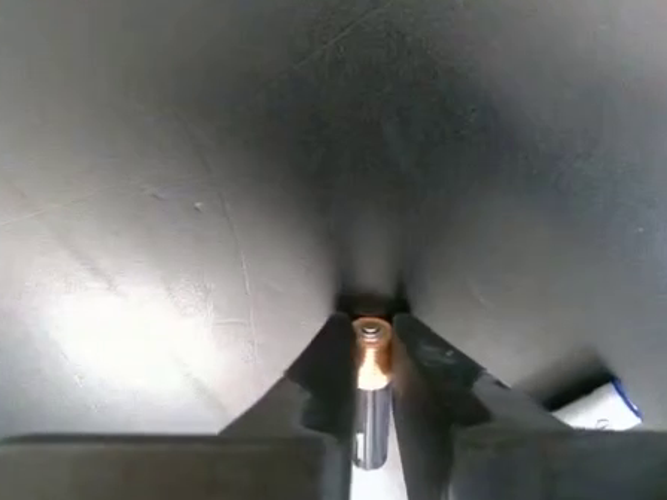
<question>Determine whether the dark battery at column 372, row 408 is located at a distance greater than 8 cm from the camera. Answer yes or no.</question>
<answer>yes</answer>
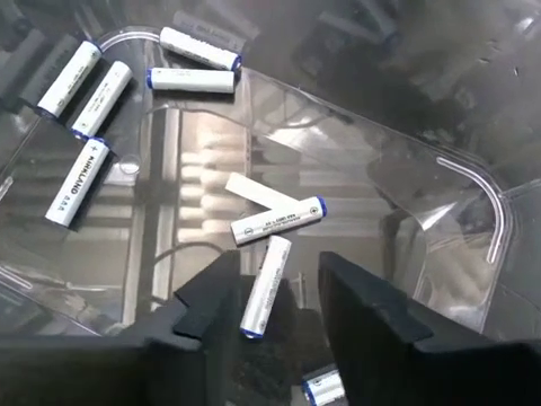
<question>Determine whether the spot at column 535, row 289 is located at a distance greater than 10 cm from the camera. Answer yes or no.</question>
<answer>yes</answer>
